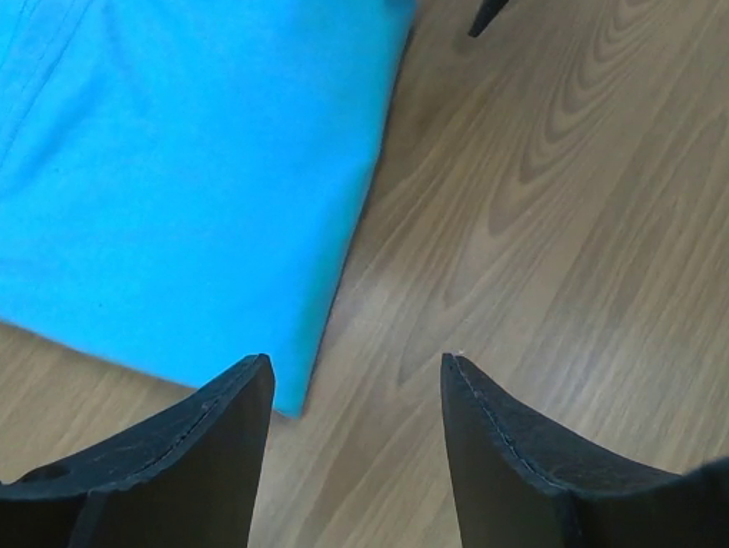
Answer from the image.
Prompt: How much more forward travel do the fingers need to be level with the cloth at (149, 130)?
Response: 16.6 cm in the pointing direction.

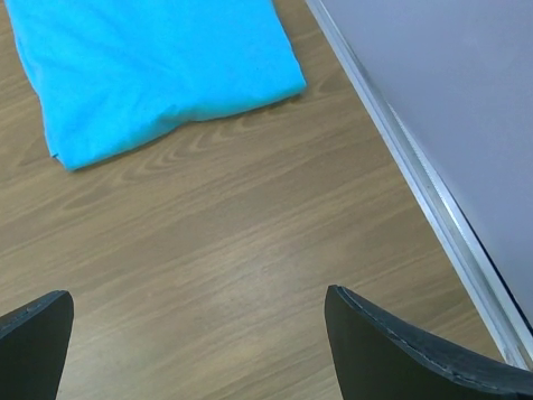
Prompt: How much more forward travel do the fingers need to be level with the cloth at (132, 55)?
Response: 29.8 cm in the pointing direction.

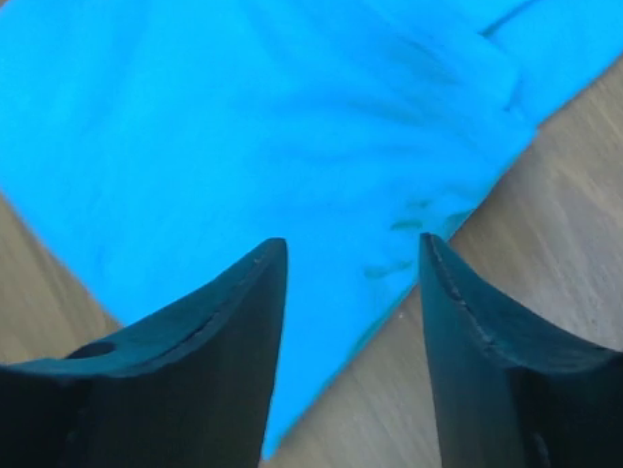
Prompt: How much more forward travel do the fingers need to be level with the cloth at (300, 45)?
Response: 11.7 cm in the pointing direction.

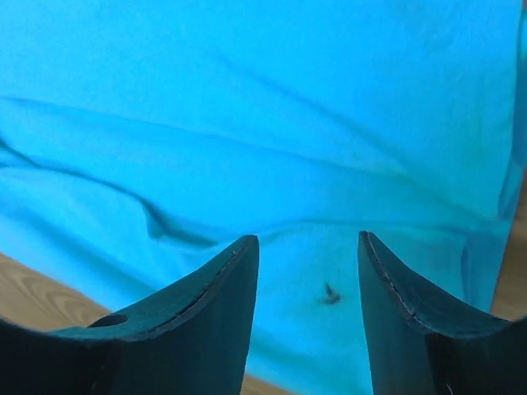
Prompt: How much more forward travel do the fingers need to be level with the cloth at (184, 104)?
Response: 10.7 cm in the pointing direction.

